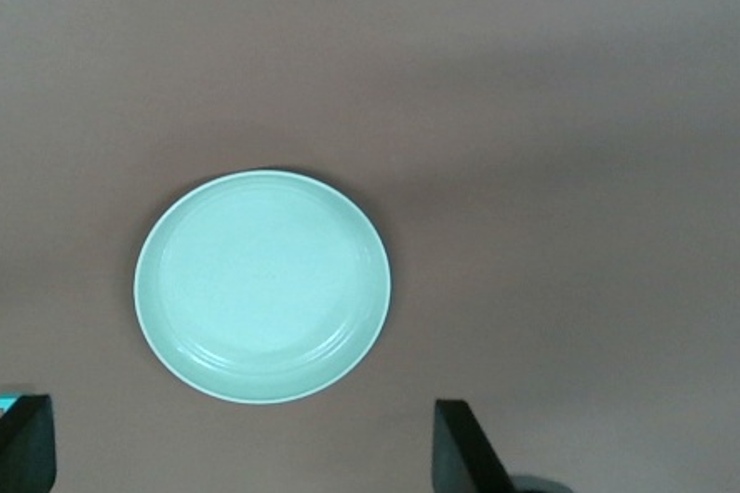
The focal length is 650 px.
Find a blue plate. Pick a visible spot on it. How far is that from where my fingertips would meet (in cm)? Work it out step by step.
Where the fingertips would meet: at (249, 413), depth ≈ 16.4 cm
Blue plate: at (264, 283), depth ≈ 52.1 cm
Forward = object depth − fingertip depth = 52.1 − 16.4 = 35.7 cm
Right of the fingertips ≈ -1.2 cm
Down from the fingertips ≈ 2.5 cm
Total distance = √(forward² + right² + down²) = √(35.7² + (-1.2)² + 2.5²) = 35.8 cm
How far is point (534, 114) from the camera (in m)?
0.50
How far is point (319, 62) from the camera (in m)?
0.48
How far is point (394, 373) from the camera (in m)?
0.56
